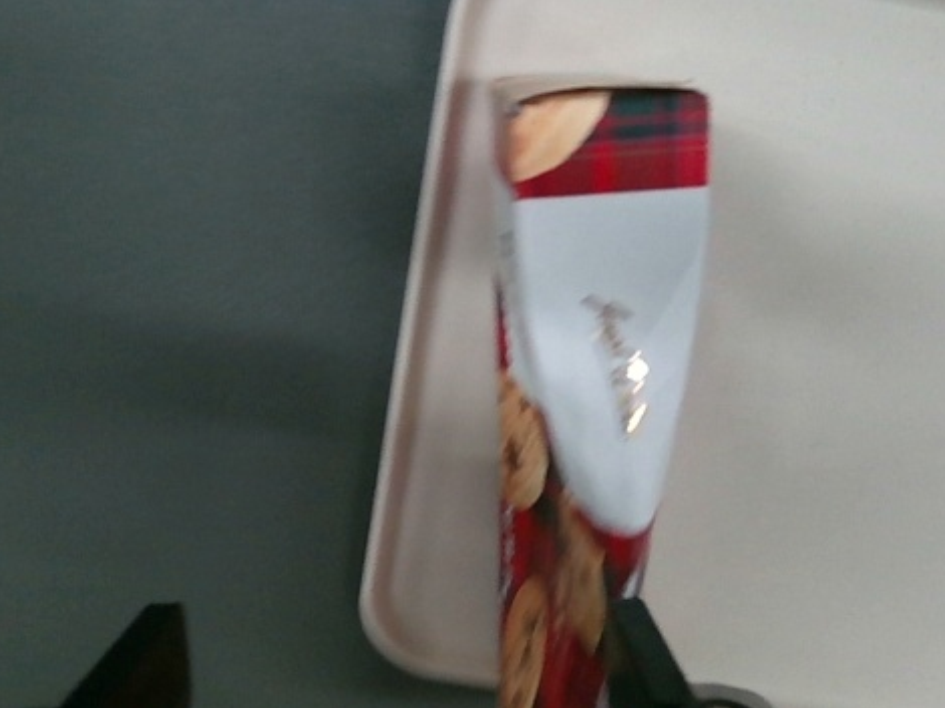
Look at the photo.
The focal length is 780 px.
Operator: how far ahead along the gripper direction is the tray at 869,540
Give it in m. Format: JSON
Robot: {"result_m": 0.121}
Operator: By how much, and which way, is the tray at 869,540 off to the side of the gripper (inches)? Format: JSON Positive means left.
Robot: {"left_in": -6.7}
